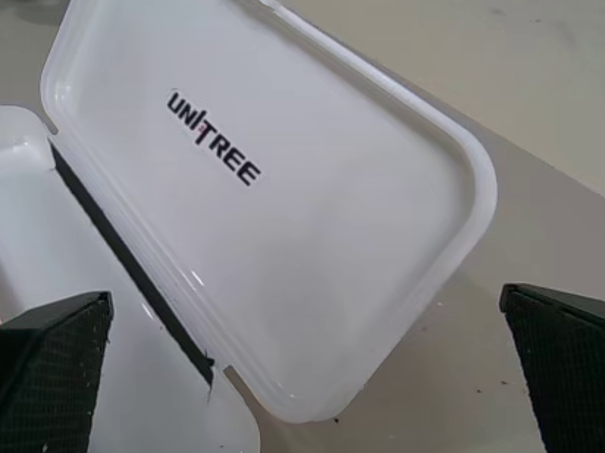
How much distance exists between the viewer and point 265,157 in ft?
0.42

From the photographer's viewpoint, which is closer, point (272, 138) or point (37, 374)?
point (37, 374)

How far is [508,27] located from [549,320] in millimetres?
301

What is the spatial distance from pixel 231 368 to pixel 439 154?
0.204 ft

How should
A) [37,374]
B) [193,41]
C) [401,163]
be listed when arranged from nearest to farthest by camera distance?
[37,374] < [401,163] < [193,41]

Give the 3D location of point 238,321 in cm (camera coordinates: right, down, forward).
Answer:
(-1.4, 2.1, 12.6)

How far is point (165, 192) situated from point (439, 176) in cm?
7.5

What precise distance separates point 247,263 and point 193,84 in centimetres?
5.0

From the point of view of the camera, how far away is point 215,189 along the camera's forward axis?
137mm

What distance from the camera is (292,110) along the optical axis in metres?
0.12

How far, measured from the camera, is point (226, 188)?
0.13 m

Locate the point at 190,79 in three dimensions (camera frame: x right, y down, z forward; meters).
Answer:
(-0.028, -0.037, 0.146)

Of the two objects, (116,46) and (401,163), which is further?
(116,46)

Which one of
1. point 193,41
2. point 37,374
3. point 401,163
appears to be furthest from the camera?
point 193,41

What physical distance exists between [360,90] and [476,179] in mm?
35

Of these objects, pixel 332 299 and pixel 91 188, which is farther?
pixel 91 188

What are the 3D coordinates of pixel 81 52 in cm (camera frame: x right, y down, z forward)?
(-6.8, -5.4, 17.7)

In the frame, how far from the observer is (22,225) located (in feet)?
0.53

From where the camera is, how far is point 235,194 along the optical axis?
0.435 feet

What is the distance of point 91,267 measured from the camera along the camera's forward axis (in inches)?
6.02

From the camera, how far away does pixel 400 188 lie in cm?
10.6

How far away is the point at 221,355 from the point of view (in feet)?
0.40
